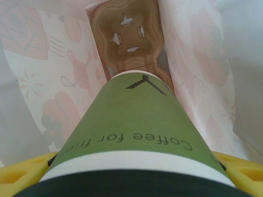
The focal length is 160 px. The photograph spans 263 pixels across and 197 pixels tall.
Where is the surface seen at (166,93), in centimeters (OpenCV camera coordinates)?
(2.2, -0.3, 9.5)

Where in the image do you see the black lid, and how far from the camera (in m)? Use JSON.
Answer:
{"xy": [131, 189], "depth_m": 0.042}

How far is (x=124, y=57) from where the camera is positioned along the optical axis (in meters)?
0.266

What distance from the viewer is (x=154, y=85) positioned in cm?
9.9

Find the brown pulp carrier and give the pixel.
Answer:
(127, 37)

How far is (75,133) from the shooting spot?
0.073 meters

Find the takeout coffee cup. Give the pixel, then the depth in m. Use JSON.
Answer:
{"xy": [135, 123], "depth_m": 0.065}

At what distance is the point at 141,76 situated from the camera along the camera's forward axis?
4.30 inches

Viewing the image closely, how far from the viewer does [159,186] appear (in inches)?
1.71

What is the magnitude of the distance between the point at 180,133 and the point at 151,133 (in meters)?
0.014

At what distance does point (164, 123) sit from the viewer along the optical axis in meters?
0.067

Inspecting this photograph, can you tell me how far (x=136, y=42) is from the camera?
25.6 cm

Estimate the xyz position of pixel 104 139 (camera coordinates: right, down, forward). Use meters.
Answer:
(-0.009, 0.015, 0.059)

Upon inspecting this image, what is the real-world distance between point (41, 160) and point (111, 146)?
46 millimetres

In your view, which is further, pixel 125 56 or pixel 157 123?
pixel 125 56

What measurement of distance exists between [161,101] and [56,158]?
0.176 ft

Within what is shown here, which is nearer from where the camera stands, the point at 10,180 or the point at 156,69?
the point at 10,180

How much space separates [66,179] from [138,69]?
0.231m

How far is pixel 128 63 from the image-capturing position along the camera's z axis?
0.876ft
